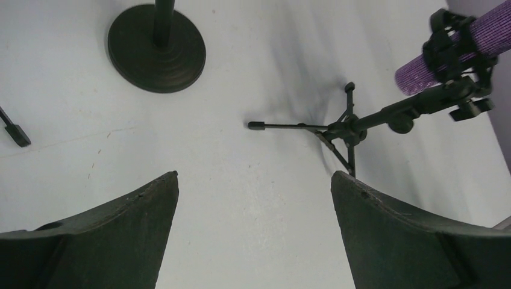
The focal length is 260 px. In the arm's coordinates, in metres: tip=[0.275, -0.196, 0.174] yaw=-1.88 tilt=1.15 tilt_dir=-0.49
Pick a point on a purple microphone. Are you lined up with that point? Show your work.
Purple microphone: pixel (490, 27)
Going straight down, the gripper lands at: (201, 193)
Offset right in the picture ≈ 0.200 m
Offset up in the picture ≈ 0.132 m
Picture right, in the arm's axes = (cos(yaw), sin(yaw)) = (cos(-1.88), sin(-1.88)) = (-0.304, -0.953)
Picture up, in the arm's axes = (-sin(yaw), cos(yaw)) = (0.953, -0.304)
Move = offset right · picture right + offset up · picture up = 0.200 · (-0.304, -0.953) + 0.132 · (0.953, -0.304) = (0.065, -0.231) m
New position = tip + move = (0.275, -0.196) + (0.065, -0.231) = (0.340, -0.427) m
Length of the move = √(0.065² + (-0.231)²) = 0.240 m
Lined up (within 0.02 m)? 0.240 ≥ 0.02, so no
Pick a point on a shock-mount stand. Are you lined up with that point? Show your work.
Shock-mount stand: pixel (460, 90)
Going straight down, the gripper lands at: (201, 193)
Offset right in the picture ≈ 0.168 m
Offset up in the picture ≈ 0.076 m
Picture right, in the arm's axes = (cos(yaw), sin(yaw)) = (cos(-1.88), sin(-1.88)) = (-0.304, -0.953)
Picture up, in the arm's axes = (-sin(yaw), cos(yaw)) = (0.953, -0.304)
Move = offset right · picture right + offset up · picture up = 0.168 · (-0.304, -0.953) + 0.076 · (0.953, -0.304) = (0.021, -0.183) m
New position = tip + move = (0.275, -0.196) + (0.021, -0.183) = (0.296, -0.379) m
Length of the move = √(0.021² + (-0.183)²) = 0.184 m
Lined up (within 0.02 m)? 0.184 ≥ 0.02, so no
